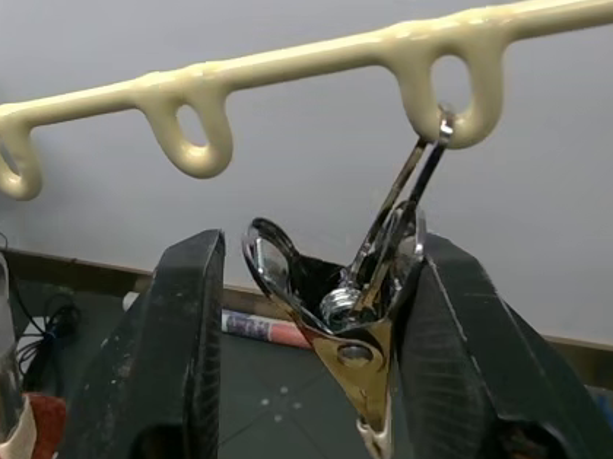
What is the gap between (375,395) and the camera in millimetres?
108

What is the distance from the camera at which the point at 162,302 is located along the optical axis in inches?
2.94

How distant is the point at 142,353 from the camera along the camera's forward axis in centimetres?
6.7

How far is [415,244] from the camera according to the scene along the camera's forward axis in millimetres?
90

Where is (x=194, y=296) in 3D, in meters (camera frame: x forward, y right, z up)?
(0.076, -0.015, -0.009)

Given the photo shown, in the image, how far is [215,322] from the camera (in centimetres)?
7.9

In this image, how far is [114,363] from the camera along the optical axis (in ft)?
0.220

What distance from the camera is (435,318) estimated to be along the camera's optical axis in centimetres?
8.0

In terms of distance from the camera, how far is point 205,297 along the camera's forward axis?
7.6 cm

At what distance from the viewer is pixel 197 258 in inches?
3.29
